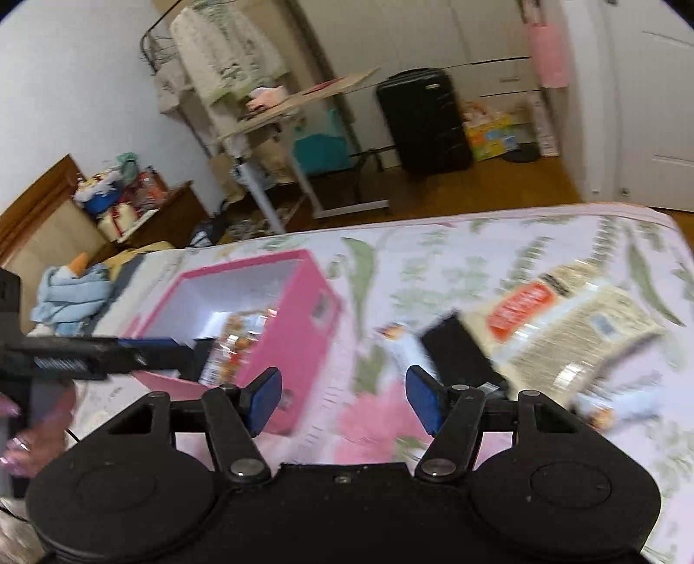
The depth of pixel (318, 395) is 36.4 centimeters.
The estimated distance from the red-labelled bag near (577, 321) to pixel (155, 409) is 31.2 centimeters.
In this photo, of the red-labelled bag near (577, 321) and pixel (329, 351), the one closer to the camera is the red-labelled bag near (577, 321).
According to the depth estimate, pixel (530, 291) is 28.8 centimeters from the camera.
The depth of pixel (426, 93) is 118.7 centimeters.
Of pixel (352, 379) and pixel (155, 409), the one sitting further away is pixel (352, 379).
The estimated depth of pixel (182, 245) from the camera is 134.9 centimeters.
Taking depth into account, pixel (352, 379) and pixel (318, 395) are 4.6 centimeters apart.
